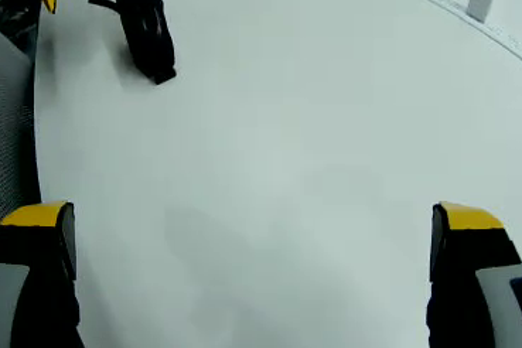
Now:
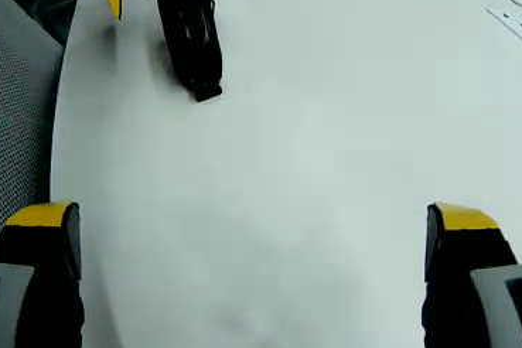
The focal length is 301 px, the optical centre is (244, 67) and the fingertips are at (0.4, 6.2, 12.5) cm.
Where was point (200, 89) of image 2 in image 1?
[157, 75]
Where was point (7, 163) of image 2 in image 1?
out of view
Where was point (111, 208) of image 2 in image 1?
[89, 206]
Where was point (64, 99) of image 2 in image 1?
[41, 105]
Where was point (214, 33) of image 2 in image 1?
[165, 25]
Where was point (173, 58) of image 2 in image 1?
[132, 52]
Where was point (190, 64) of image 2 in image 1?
[147, 55]
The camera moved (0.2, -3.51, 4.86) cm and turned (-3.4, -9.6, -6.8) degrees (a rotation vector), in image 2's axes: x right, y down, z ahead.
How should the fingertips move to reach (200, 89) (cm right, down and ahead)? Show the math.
In image 1: (157, 75)
Lens distortion: small
With the camera's turn undone = (157, 75) rotated by (3.4, 9.6, 6.8) degrees = (210, 50)
Shift in y = 50 - 89 = -39 px
Pixels from centre = 50 - 67 = -17 px
Depth = (focal length * move down - pixels from centre * move ahead) / shift = (301 * (-3.51) - (-17) * 4.86) / (-39) = (-1056.51 - (-82.62)) / (-39) = -973.89 / (-39) = 25.0 cm
Right of the camera = (x - centre x) * depth / focal length = (200 - 244) * 25.0 / 301 = -3.7 cm
Down from the camera = (y - centre y) * depth / focal length = (89 - 67) * 25.0 / 301 = 1.8 cm
Offset = (right, down, depth) - fingertips = (-3.7, 1.8, 25.0) - (0.4, 6.2, 12.5) = (-4.1, -4.4, 12.5) cm
Between the fingers? no
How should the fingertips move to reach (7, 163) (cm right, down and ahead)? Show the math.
In image 1: out of view, so can't triangulate
Depth by eye: about 19.8 cm
Right of the camera: about -21.2 cm
Down from the camera: about 8.6 cm
Offset = (right, down, depth) - fingertips = (-21.2, 8.6, 19.8) - (0.4, 6.2, 12.5) = (-21.6, 2.4, 7.3) cm
Between the fingers? no
